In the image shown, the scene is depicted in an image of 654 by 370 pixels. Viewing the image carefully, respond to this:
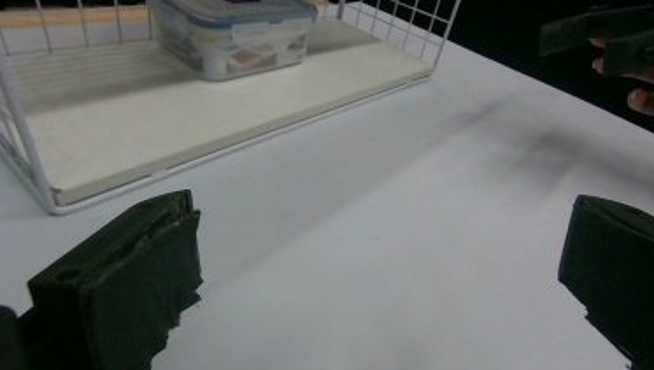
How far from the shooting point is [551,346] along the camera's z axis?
0.616ft

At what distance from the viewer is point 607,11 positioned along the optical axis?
0.306m

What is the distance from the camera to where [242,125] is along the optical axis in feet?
0.886

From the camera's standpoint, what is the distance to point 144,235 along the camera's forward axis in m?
0.072

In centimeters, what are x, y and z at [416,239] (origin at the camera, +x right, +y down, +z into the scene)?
(5.5, 3.4, 23.2)

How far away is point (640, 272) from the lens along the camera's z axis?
0.068 m

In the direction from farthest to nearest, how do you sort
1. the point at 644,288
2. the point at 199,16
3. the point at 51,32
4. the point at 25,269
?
the point at 51,32 > the point at 199,16 > the point at 25,269 > the point at 644,288

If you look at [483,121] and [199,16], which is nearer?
[199,16]

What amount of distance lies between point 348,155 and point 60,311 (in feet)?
0.801

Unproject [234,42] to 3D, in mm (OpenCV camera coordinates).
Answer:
(-70, -107, 293)

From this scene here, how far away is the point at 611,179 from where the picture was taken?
1.118ft

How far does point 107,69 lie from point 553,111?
464 mm

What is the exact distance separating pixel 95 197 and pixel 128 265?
168mm

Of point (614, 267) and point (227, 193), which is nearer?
point (614, 267)

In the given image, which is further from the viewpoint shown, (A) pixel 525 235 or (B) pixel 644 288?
(A) pixel 525 235

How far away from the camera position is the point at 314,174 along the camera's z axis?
265 mm

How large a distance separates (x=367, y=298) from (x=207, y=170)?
5.12 inches

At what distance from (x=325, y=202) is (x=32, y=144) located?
0.491 feet

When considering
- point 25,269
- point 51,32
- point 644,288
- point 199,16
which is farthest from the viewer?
point 51,32

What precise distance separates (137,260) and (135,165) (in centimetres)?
16.8

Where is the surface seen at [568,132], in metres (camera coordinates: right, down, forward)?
(0.267, -0.058, 0.408)

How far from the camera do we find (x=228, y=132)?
26.0cm

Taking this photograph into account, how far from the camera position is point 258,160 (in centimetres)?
26.5
